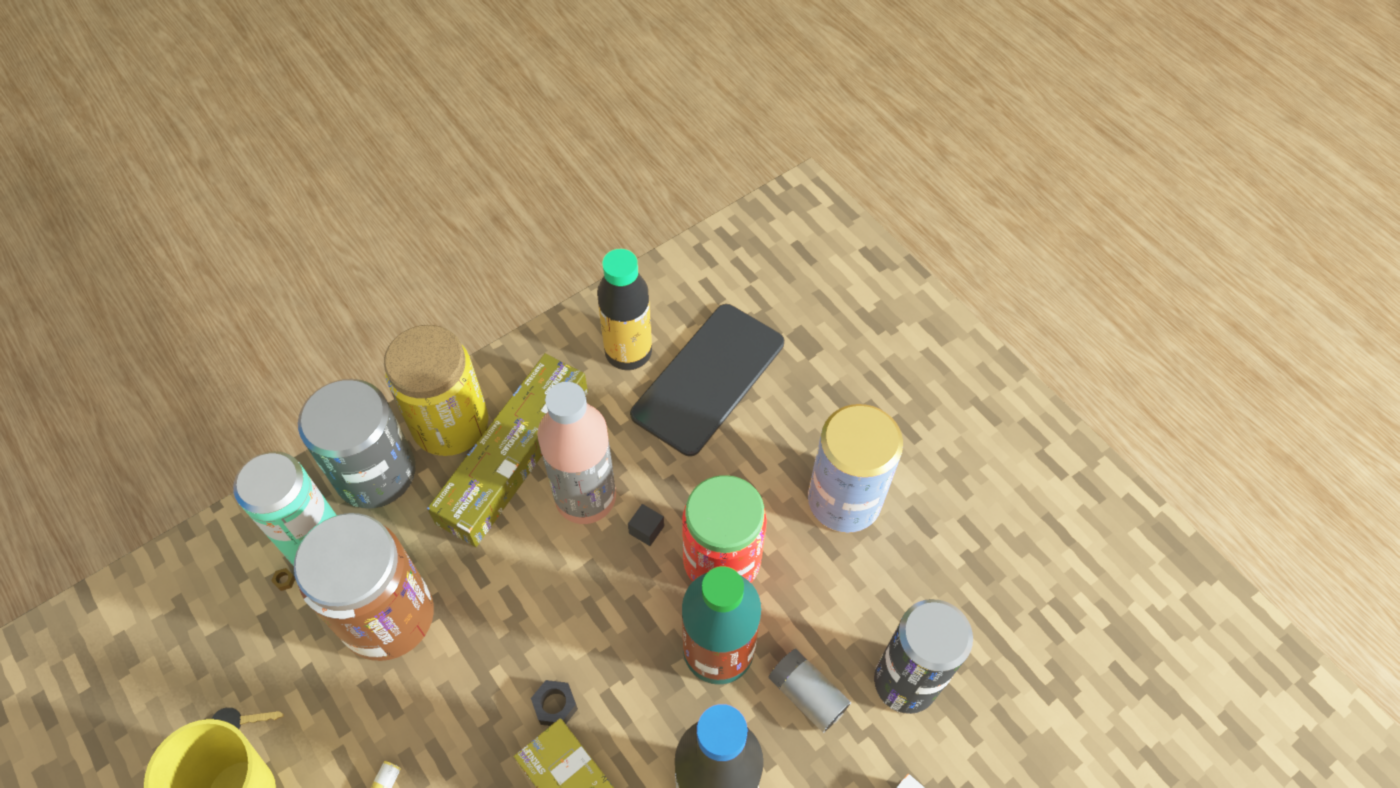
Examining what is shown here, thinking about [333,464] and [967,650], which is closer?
[967,650]

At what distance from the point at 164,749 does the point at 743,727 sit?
1.442 feet

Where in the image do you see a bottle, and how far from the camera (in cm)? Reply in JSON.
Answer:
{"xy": [624, 311], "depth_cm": 96.2}

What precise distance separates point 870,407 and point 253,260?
1736mm

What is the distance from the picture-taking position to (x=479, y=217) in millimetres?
2299

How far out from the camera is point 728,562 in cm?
86.6

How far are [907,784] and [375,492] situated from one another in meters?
0.501

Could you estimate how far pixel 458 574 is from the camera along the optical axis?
0.945 metres

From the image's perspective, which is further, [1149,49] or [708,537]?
[1149,49]

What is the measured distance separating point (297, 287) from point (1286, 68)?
225.9cm

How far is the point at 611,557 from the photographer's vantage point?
95.3 cm

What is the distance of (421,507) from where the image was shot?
976 millimetres

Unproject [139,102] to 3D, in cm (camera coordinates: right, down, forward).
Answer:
(-125.9, -65.5, 245.5)

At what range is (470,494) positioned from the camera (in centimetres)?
94.3

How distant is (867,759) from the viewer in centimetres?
87.0

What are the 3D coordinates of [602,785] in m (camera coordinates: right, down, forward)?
(-0.073, 0.294, 0.822)

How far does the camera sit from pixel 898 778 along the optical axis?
86.3cm

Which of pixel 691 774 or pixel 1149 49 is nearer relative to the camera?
pixel 691 774
